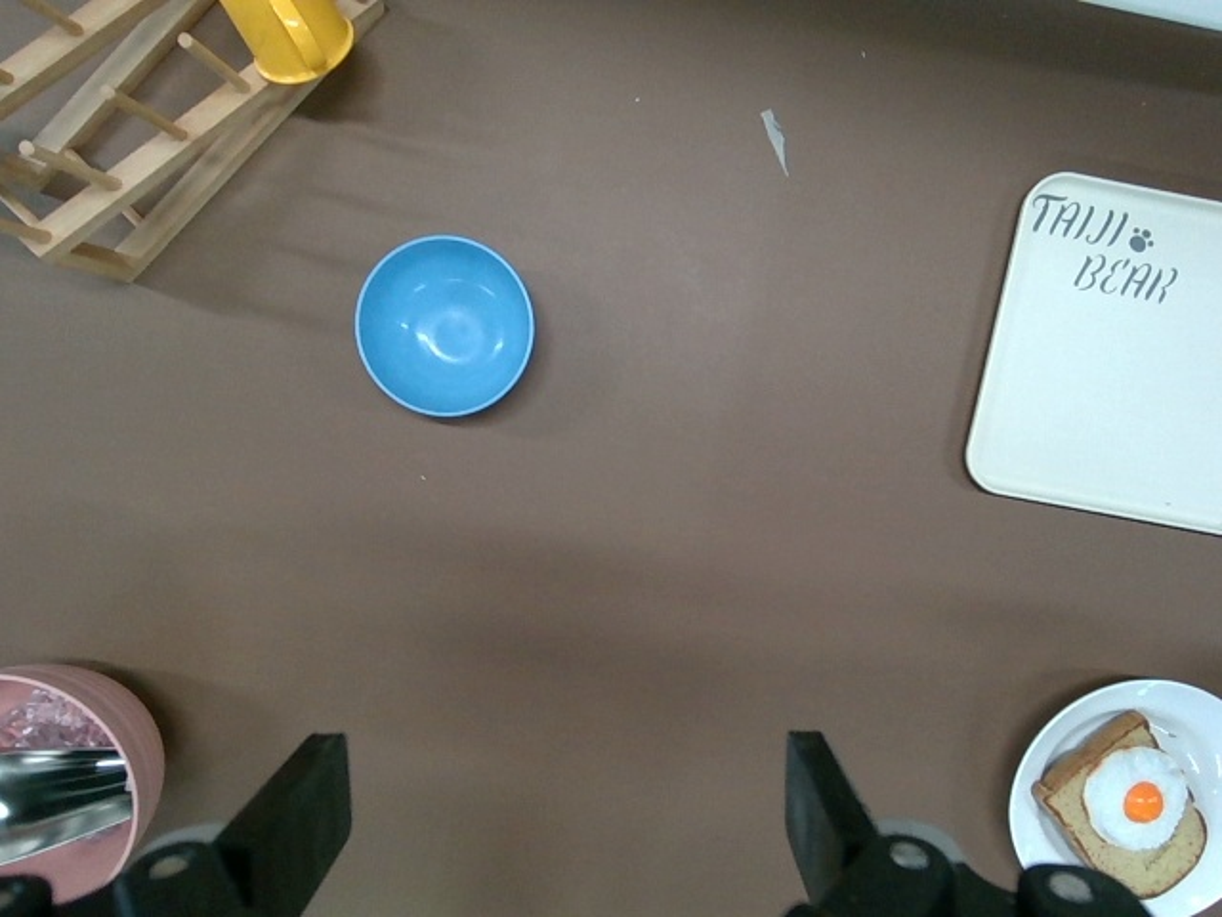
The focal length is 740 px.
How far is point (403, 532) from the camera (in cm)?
62.0
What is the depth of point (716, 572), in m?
0.625
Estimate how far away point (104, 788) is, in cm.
59.8
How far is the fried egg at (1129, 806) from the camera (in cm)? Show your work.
Physical span ≈ 8.8 cm
Edges: (1111, 843), (1158, 749)
Apparent span = √((1158 − 1111)² + (843 − 749)²) = 105 px
Distance from the camera = focal length × physical span ÷ apparent span = 740 × 8.8 ÷ 105 = 62.0 cm
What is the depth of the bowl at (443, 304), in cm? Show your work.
Physical span ≈ 13.7 cm
Edges: (444, 235), (444, 417)
Apparent span = 417 − 235 = 182 px
Distance from the camera = focal length × physical span ÷ apparent span = 740 × 13.7 ÷ 182 = 55.7 cm
